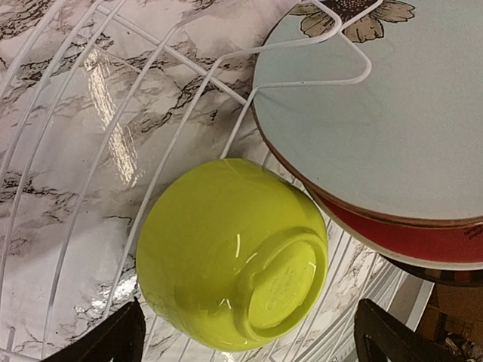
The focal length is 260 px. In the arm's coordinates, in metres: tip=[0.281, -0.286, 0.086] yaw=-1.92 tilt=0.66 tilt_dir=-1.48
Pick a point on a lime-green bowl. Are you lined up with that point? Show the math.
Lime-green bowl: pixel (232, 262)
Spot straight below the gripper: (243, 314)
Gap right in the picture ≈ -0.001 m
Gap up in the picture ≈ 0.023 m
Picture right, in the arm's axes = (cos(yaw), sin(yaw)) = (cos(-1.92), sin(-1.92)) = (-0.342, -0.940)
Picture up, in the arm's axes = (-sin(yaw), cos(yaw)) = (0.940, -0.342)
Move = gap right × picture right + gap up × picture up = -0.001 × (-0.342, -0.940) + 0.023 × (0.940, -0.342) = (0.022, -0.007) m
Target = tip + move = (0.281, -0.286) + (0.022, -0.007) = (0.303, -0.293) m
Distance to move = √(0.022² + (-0.007)²) = 0.023 m
Lined up (within 0.02 m)? 0.023 ≥ 0.02, so no
